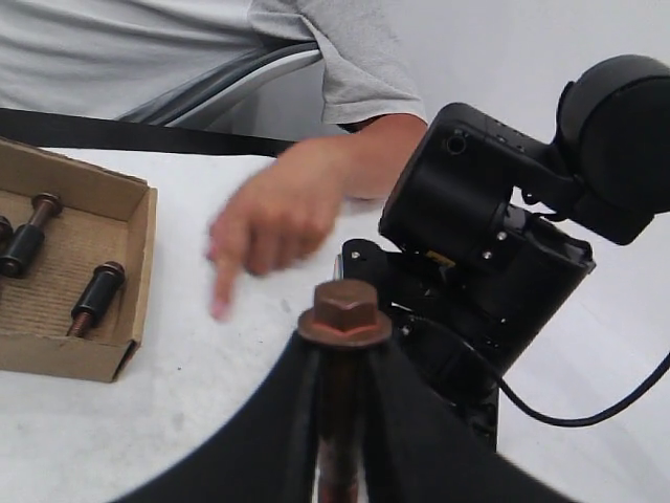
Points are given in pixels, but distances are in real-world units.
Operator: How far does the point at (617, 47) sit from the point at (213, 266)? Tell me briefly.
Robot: About 0.570 m apart.
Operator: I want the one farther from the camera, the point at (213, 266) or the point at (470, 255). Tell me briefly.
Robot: The point at (213, 266) is the more distant one.
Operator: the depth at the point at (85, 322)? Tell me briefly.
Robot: Roughly 0.319 m.
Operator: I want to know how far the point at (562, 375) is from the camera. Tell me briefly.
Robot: The point at (562, 375) sits about 0.567 m away.
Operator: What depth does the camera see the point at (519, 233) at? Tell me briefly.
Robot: Roughly 0.255 m from the viewpoint.
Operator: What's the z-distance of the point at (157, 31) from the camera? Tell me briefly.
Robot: Somewhere near 0.677 m.
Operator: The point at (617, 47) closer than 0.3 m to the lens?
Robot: no
